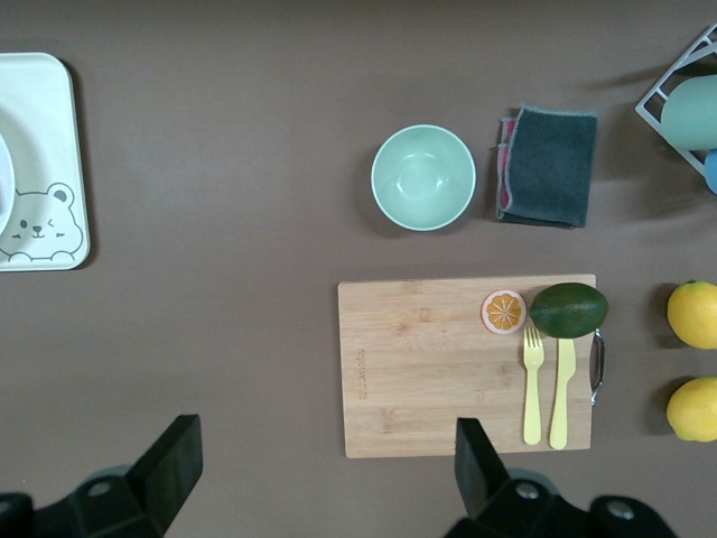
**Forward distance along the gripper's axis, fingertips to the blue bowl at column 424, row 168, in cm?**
Roughly 38.9 cm.

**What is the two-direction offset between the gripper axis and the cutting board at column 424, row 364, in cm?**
Go 9.6 cm right and 10.9 cm down.

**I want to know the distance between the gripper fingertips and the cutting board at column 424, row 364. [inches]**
That's about 16.4 in.

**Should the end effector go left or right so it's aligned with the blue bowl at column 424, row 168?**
right

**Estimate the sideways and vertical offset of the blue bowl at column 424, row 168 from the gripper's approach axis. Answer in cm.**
It's 9.2 cm right and 14.2 cm up.

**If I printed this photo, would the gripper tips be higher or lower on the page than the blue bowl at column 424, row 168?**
In the photo, the gripper tips appear lower than the blue bowl at column 424, row 168.

